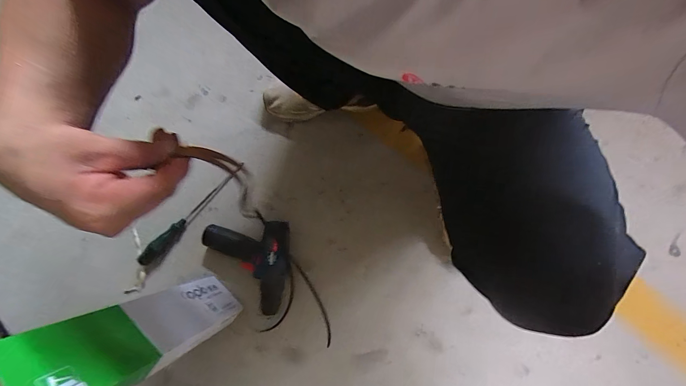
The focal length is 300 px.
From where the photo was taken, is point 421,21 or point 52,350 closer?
point 421,21

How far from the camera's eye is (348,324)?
0.596 meters

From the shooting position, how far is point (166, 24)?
75.4cm

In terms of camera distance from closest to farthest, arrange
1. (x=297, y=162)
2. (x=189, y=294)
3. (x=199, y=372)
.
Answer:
(x=189, y=294), (x=199, y=372), (x=297, y=162)

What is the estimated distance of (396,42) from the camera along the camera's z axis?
0.253m

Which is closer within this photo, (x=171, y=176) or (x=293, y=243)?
(x=171, y=176)

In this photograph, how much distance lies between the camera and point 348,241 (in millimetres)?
663

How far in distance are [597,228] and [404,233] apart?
1.316 feet

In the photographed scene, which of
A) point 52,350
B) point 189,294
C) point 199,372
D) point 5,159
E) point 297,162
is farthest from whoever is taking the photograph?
point 297,162

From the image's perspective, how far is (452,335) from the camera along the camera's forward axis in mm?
618

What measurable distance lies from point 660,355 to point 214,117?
3.589 ft

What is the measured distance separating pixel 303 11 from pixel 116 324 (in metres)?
0.416

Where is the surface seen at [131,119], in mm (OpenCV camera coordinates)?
(-485, -169, 696)

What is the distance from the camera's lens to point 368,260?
648 mm

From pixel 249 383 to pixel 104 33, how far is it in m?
0.595

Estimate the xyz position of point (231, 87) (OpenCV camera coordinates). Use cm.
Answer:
(-28.3, -26.8, 77.0)

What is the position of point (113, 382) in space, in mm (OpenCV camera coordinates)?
(-238, 196, 315)

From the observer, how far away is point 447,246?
65.8 cm

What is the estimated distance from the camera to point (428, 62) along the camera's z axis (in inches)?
9.60

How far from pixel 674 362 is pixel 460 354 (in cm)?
44.2

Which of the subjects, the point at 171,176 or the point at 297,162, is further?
the point at 297,162

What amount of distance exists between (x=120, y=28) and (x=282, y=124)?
1.365 ft

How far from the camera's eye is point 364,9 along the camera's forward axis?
0.253 metres
